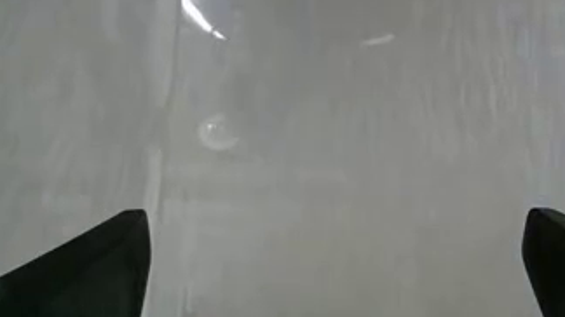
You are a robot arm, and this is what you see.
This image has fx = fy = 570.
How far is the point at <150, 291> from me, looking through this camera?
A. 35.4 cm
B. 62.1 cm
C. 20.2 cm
C
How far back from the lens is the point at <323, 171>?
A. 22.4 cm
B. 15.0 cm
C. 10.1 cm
A
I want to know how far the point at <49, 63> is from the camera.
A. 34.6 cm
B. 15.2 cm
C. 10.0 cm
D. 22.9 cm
D
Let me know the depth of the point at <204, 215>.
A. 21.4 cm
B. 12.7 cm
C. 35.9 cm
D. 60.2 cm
A
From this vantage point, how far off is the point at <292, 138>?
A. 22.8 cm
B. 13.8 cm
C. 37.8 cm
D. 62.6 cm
A
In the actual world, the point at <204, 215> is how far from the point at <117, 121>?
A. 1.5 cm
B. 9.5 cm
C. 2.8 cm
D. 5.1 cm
D
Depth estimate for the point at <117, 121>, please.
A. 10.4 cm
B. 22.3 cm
B
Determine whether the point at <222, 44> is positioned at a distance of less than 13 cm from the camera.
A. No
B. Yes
A
